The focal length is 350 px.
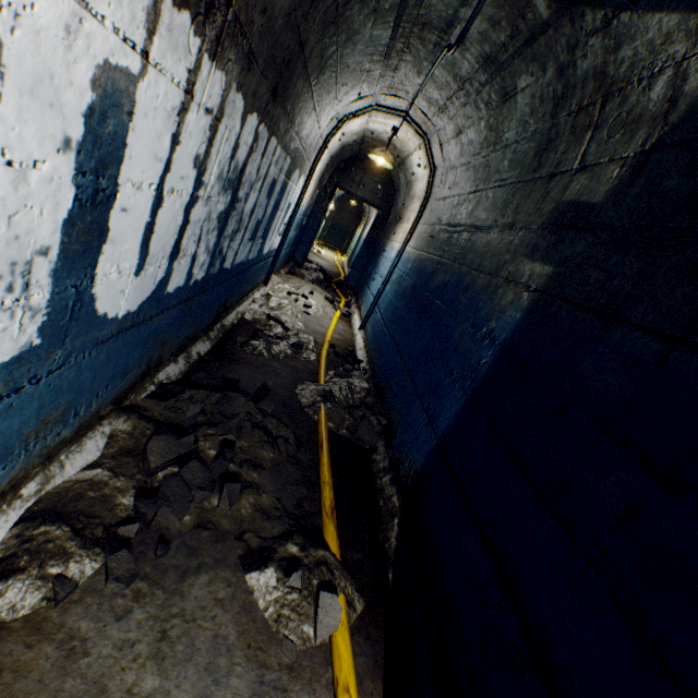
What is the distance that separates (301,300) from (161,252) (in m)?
4.20

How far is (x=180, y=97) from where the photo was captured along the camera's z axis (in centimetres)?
117

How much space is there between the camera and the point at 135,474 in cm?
162

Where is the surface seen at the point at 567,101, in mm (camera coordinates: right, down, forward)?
(1291, -1458, 2061)

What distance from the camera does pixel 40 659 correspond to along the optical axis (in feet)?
3.30

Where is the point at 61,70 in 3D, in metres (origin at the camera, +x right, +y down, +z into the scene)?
(-0.60, -0.58, 0.73)

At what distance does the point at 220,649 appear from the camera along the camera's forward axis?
1.22 m

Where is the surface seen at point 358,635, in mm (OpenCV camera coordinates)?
(39, 1212, 1478)

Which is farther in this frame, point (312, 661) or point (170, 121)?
point (312, 661)

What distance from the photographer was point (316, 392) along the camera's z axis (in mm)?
3154

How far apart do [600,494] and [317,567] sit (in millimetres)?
1133

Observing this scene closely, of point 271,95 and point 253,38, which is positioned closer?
point 253,38

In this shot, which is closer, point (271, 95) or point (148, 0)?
point (148, 0)

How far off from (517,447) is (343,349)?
319 cm

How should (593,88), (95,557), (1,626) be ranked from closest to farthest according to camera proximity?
(1,626)
(95,557)
(593,88)

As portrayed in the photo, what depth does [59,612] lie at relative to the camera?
3.65 ft

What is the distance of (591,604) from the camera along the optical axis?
3.16ft

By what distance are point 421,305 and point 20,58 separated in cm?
305

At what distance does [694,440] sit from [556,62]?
7.60 feet

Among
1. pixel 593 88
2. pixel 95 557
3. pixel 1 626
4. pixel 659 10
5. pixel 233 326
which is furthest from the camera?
pixel 233 326

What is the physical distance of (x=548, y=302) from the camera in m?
1.67

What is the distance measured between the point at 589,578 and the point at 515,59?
3029mm

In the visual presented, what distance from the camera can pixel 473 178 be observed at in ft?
11.2
